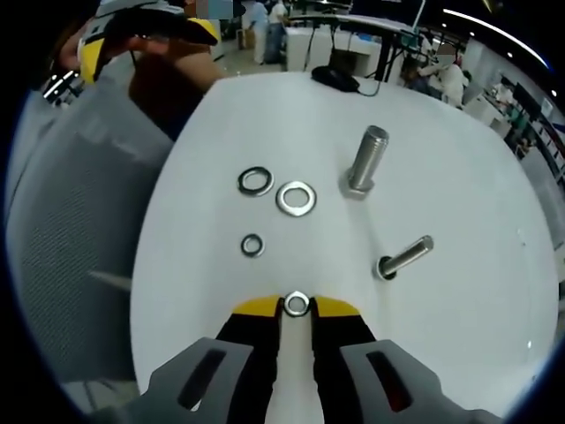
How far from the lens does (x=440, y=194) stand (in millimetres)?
173

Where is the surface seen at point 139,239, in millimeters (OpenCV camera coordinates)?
(-154, 25, 146)

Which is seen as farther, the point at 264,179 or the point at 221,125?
the point at 221,125

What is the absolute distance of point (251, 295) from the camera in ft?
0.414

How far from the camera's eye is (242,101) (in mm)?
271

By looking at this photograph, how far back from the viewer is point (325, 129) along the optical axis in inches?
8.76

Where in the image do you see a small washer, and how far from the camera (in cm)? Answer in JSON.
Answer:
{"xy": [295, 305], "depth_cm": 12.3}

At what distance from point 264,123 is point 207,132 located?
81mm

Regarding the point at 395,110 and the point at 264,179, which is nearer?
the point at 264,179

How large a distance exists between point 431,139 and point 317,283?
306mm

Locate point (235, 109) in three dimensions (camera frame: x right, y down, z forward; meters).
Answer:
(-0.087, -0.171, 0.256)

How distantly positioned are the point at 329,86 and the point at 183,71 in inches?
16.60

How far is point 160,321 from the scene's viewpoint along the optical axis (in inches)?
4.31

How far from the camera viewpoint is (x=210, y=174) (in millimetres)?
185

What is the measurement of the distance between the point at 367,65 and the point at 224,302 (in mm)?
2262

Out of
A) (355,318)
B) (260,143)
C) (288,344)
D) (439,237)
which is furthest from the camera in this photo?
(260,143)

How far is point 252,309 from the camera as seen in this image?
0.085 m

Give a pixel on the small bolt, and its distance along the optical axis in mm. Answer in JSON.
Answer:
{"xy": [403, 257], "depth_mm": 99}

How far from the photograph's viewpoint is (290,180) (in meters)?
0.178

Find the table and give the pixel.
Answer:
(459,177)
